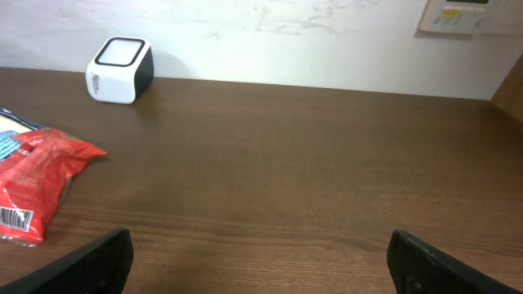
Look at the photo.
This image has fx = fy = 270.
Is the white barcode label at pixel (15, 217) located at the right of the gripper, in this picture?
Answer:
no
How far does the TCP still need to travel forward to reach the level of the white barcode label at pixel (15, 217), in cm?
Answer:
13
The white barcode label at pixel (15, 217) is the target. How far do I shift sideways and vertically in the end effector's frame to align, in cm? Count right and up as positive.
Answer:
-23, -9
